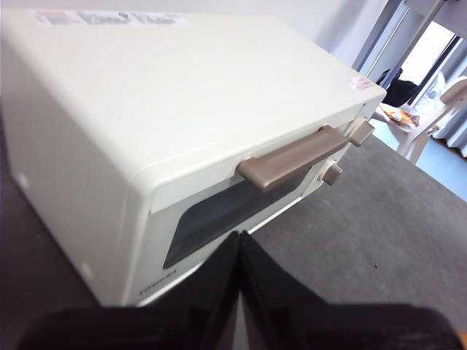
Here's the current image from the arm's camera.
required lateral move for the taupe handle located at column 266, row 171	right
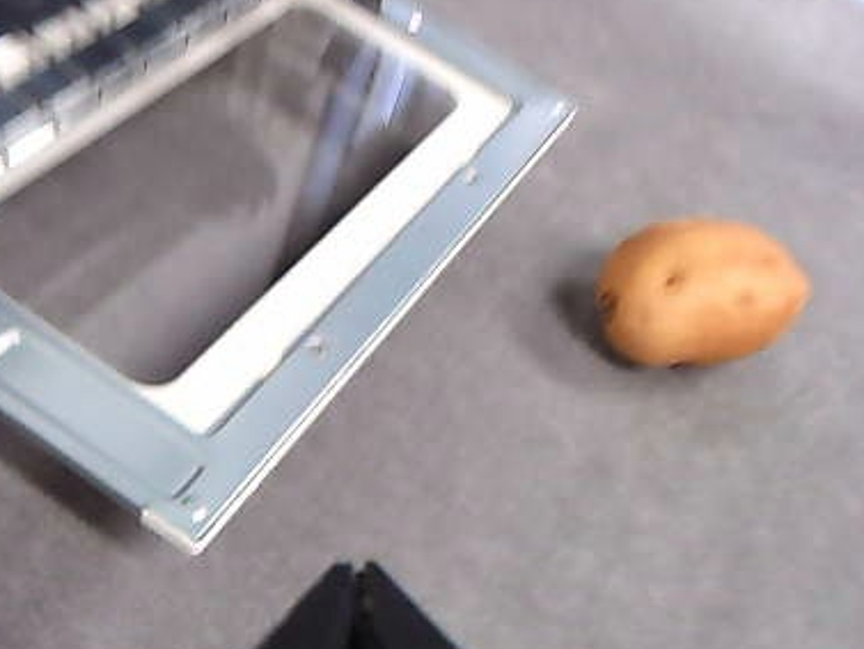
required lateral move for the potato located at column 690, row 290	right
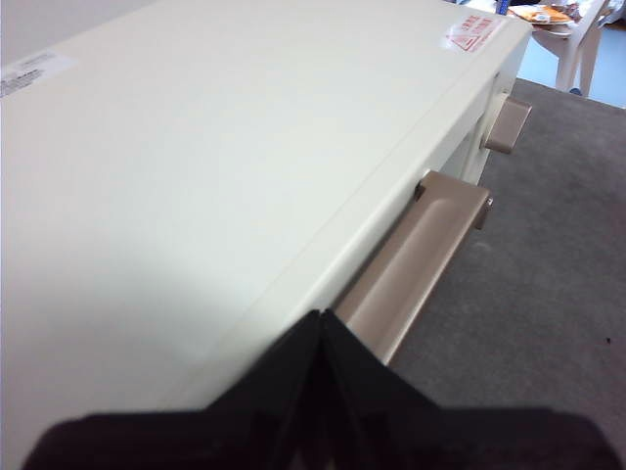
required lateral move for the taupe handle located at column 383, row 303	right
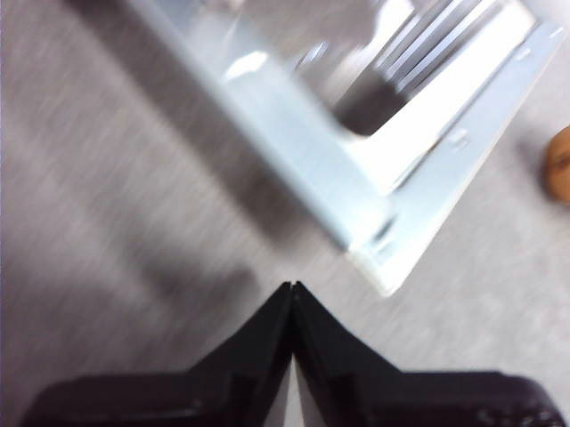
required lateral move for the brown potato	right
